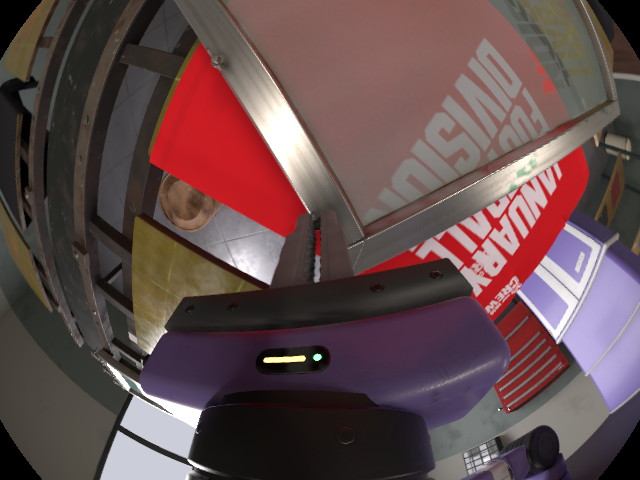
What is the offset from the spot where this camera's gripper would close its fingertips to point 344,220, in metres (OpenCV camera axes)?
(0.024, -0.005, 0.015)

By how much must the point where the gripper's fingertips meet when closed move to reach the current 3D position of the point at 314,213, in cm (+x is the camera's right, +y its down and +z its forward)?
(-0.3, -0.8, -0.9)

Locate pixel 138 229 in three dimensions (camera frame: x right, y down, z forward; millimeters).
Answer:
(-254, -15, 236)

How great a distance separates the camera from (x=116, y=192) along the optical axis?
1.149 m

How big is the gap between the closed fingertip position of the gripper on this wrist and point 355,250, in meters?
0.052

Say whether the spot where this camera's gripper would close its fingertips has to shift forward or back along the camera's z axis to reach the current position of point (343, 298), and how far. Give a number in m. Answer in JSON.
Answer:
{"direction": "back", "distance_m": 0.119}

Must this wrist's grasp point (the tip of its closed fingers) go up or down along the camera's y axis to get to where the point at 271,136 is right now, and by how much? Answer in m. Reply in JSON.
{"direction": "up", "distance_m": 0.073}

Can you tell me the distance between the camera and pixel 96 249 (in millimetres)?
295

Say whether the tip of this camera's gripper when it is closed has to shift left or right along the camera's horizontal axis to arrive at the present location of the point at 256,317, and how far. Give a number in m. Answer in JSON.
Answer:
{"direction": "left", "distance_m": 0.019}

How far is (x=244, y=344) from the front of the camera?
0.055m

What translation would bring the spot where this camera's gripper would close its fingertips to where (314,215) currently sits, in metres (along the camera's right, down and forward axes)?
(-0.003, -0.007, -0.010)

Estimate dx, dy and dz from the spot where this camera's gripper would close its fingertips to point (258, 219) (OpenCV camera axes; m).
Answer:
(-0.064, -0.009, 0.043)

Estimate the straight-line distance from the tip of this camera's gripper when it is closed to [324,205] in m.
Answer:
0.021

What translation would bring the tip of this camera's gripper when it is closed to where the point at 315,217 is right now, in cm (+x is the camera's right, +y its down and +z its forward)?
(-0.2, -0.5, -1.0)

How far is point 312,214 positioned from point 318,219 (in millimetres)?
12

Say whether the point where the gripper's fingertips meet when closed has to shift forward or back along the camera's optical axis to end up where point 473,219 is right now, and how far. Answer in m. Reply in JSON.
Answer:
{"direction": "forward", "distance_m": 0.042}

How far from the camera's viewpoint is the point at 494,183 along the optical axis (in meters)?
0.179

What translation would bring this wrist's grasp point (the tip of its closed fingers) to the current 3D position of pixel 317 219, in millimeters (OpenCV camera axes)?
(-1, -4, -4)
